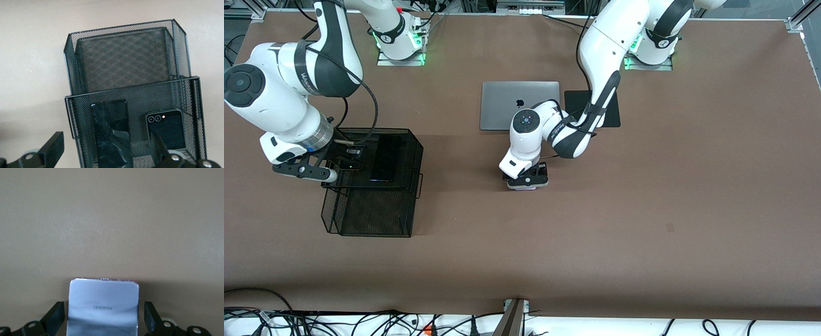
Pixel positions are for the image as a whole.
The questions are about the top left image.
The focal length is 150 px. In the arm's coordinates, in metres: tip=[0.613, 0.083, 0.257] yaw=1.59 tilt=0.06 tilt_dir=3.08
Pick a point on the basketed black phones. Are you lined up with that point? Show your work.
Basketed black phones: at (110, 136)
Where the gripper would land: (112, 109)
Gap right in the picture ≈ -0.004 m
Gap up in the picture ≈ -0.057 m
Picture right, in the arm's axes = (cos(yaw), sin(yaw)) = (cos(1.59), sin(1.59)) = (-0.019, 1.000)
Picture up, in the arm's axes = (-sin(yaw), cos(yaw)) = (-1.000, -0.019)
Move = gap right × picture right + gap up × picture up = -0.004 × (-0.019, 1.000) + (-0.057) × (-1.000, -0.019) = (0.057, -0.003) m
New position = tip + move = (0.613, 0.083) + (0.057, -0.003) = (0.670, 0.080) m
Length of the move = √(0.057² + (-0.003)²) = 0.057 m
Lined up (within 0.02 m)? 0.057 ≥ 0.02, so no
